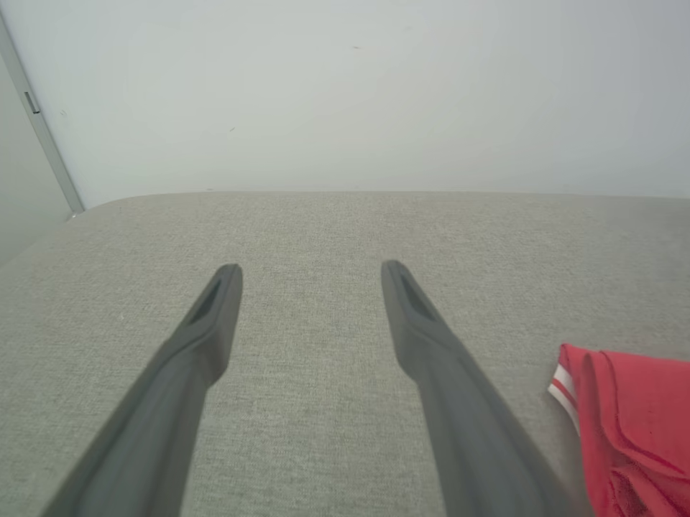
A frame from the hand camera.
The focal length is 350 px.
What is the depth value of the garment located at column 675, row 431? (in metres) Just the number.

0.148

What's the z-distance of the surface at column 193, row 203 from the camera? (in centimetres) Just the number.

44.8

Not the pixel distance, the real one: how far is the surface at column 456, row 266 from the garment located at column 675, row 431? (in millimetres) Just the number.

176

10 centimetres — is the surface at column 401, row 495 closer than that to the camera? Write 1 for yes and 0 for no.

0

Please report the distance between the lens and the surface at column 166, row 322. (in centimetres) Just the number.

25.7

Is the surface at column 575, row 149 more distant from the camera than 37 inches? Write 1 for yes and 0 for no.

0

